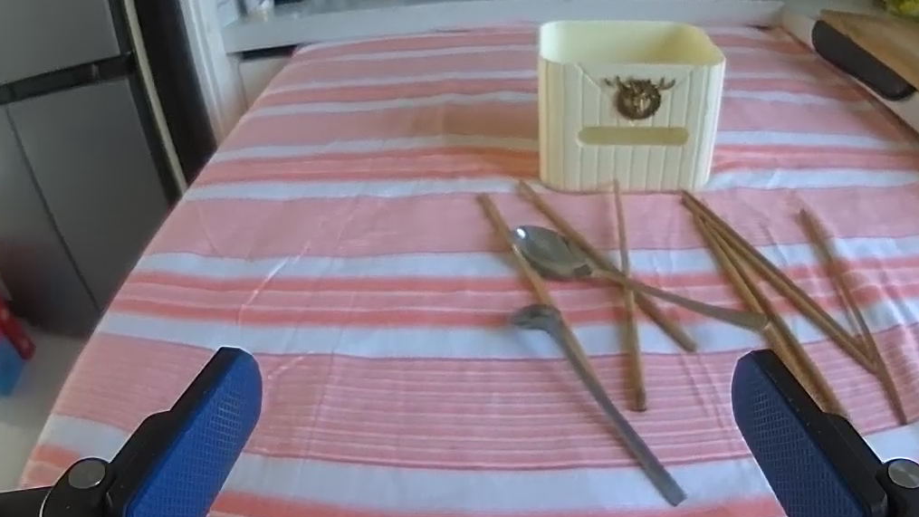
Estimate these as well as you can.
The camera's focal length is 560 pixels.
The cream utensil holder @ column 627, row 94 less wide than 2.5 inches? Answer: No
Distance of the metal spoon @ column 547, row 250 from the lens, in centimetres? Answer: 41.4 centimetres
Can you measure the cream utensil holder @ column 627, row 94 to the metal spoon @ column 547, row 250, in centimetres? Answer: 14.3 centimetres
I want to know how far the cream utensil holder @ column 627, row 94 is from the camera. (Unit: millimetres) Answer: 441 millimetres
